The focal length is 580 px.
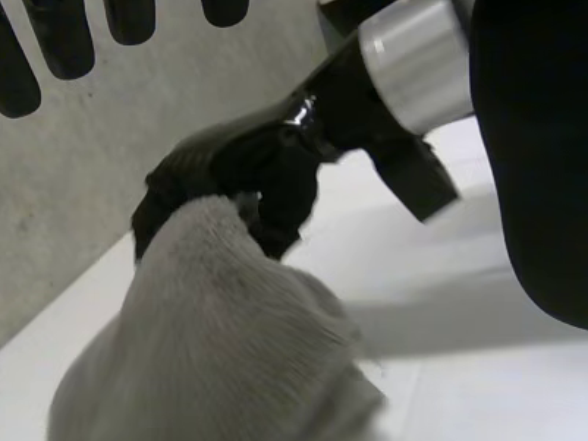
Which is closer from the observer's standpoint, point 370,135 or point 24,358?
point 370,135

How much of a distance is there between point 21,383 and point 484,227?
1.532 feet

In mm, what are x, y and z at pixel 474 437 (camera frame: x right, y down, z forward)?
(91, 111, 296)

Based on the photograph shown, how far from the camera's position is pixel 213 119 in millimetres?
1158

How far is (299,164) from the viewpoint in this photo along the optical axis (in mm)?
310

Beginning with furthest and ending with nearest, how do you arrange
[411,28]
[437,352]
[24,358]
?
1. [24,358]
2. [437,352]
3. [411,28]

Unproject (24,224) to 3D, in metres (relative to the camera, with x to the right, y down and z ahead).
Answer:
(-0.360, 0.005, 0.740)

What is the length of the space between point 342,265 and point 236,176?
0.214 meters

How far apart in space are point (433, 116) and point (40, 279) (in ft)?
2.047

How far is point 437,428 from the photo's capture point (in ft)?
1.012

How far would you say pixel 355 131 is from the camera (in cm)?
30.5

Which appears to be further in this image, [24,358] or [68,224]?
[68,224]

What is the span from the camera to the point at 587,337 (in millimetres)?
327

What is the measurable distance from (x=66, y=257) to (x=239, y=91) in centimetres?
60.9

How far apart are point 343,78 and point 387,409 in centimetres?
18.6

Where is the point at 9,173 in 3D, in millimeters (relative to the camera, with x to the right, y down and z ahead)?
(-377, -63, 734)

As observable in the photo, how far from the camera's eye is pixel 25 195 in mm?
750

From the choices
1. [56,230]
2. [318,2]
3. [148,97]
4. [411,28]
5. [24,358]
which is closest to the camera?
[411,28]

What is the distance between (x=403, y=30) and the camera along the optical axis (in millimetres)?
279

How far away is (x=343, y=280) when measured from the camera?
480 millimetres

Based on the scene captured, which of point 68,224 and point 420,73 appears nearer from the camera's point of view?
point 420,73

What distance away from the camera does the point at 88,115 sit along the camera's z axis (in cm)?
87.4

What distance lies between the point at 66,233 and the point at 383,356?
1.877 ft
